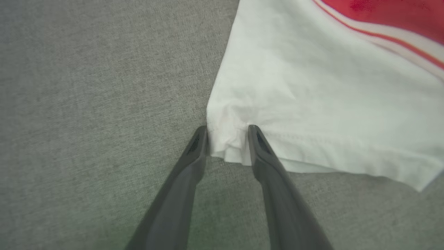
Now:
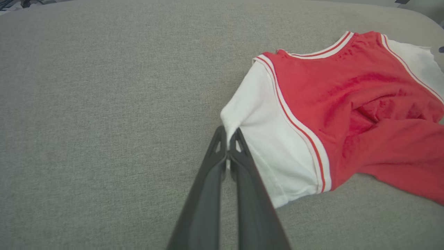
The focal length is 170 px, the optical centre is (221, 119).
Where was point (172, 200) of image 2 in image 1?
out of view
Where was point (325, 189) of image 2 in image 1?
out of view
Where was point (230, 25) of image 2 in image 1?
out of view
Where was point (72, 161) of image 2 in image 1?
out of view
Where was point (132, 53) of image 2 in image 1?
out of view
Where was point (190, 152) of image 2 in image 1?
[50, 205]
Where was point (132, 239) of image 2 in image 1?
out of view
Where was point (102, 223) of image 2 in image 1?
out of view
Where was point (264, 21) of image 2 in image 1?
out of view
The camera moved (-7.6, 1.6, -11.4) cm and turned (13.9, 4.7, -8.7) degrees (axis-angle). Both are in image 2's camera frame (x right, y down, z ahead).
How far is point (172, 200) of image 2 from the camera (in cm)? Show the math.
Same point in image 1: out of view, so can't triangulate
Depth by eye ≈ 16.5 cm
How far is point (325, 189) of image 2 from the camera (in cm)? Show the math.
Same point in image 1: out of view, so can't triangulate
Depth by eye ≈ 16.6 cm
